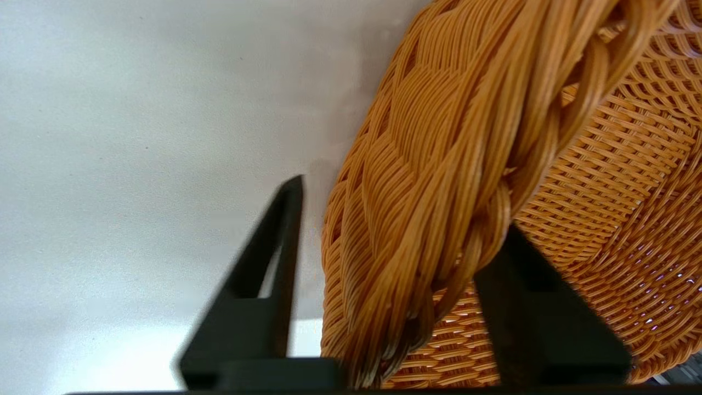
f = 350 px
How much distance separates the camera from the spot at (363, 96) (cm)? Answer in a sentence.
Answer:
Seen from the camera, the spot at (363, 96) lies at a depth of 14.2cm.
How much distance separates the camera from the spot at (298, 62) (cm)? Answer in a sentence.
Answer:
Seen from the camera, the spot at (298, 62) lies at a depth of 12.4cm.
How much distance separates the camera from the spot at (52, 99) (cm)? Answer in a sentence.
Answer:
Seen from the camera, the spot at (52, 99) lies at a depth of 10.5cm.
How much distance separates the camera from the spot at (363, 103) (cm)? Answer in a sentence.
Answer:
Seen from the camera, the spot at (363, 103) lies at a depth of 14.3cm.
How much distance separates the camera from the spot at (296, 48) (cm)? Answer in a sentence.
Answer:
Seen from the camera, the spot at (296, 48) lies at a depth of 12.1cm.
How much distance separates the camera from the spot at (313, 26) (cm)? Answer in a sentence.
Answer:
Seen from the camera, the spot at (313, 26) lies at a depth of 11.8cm.
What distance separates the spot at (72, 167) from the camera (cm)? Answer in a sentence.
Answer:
The distance between the lens and the spot at (72, 167) is 11.8cm.
